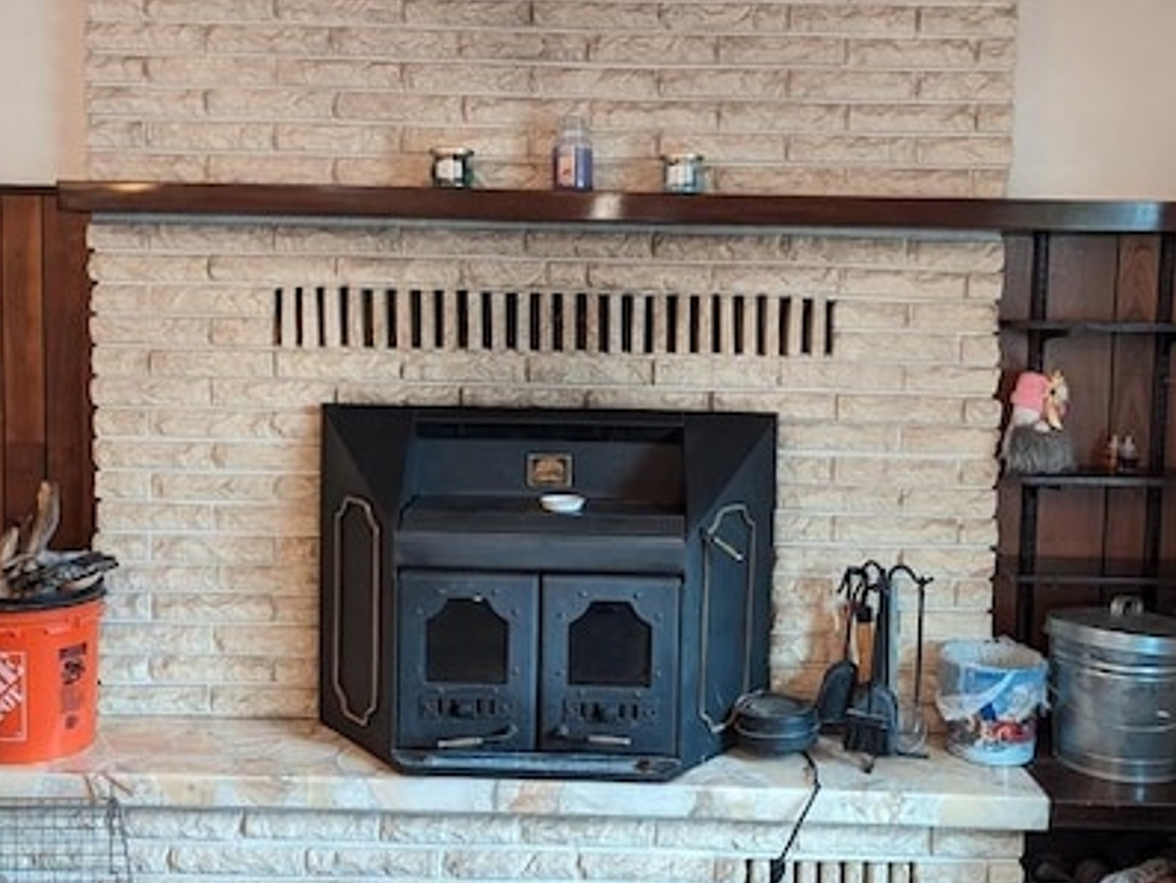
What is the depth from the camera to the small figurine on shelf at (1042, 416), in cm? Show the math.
Opposite edges: (1035, 370), (1035, 475)
Physical size across the line of sight ≈ 24.3 cm
Size in the image = 475 - 370 = 105 px
Focal length ≈ 1310 px
Depth = focal length · physical size / size in the image = 1310 · 24.3 / 105 = 303.2 cm
